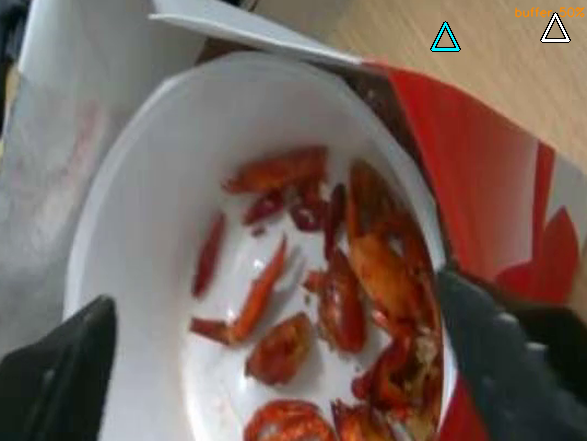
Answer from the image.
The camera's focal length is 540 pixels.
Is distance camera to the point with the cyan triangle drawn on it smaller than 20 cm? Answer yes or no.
no
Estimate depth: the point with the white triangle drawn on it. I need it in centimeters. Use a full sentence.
The estimated depth of the point with the white triangle drawn on it from the camera is 42 cm.
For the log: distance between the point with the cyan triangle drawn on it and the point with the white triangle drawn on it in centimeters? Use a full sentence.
The Euclidean distance from the point with the cyan triangle drawn on it to the point with the white triangle drawn on it measures 8 cm.
